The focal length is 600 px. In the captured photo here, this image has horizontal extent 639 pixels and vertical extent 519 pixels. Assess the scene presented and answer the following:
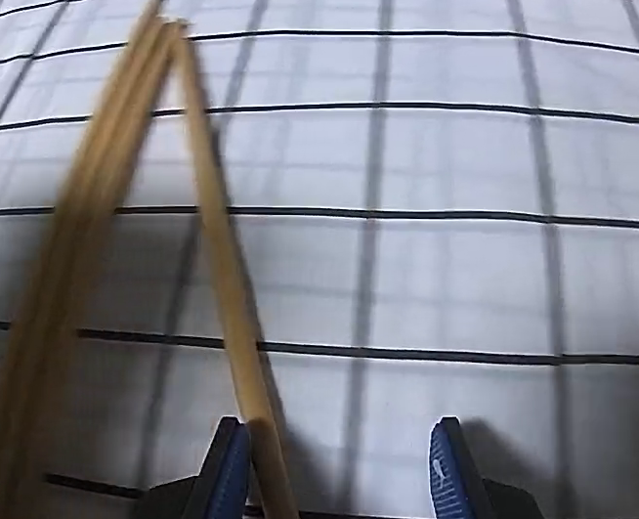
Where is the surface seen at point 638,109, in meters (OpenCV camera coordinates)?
(0.100, -0.049, 0.167)

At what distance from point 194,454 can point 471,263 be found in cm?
8.1

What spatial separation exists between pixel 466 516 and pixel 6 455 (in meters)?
0.111

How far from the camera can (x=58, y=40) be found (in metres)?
0.223

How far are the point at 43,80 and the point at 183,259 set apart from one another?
112 millimetres

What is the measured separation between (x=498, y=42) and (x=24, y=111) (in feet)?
0.562

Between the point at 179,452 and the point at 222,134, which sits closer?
the point at 179,452

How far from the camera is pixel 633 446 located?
117mm

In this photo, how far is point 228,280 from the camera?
151mm

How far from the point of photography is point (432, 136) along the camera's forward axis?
0.170 m

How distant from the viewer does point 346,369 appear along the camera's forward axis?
0.137 meters

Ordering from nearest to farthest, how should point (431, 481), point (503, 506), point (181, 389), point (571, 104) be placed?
point (503, 506)
point (431, 481)
point (181, 389)
point (571, 104)

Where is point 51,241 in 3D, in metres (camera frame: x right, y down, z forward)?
(-0.078, -0.006, 0.164)

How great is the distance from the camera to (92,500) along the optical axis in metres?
0.125

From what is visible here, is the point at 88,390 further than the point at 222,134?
No

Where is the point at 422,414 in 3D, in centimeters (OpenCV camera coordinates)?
(2.3, 3.4, 12.8)

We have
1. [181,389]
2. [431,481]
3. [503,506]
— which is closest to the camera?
[503,506]

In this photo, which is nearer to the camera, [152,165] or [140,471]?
[140,471]

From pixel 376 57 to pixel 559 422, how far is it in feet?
0.422

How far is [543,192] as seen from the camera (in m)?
0.155

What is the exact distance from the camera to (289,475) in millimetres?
125

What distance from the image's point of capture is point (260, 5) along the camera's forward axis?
0.215 metres

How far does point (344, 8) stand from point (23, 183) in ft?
0.420
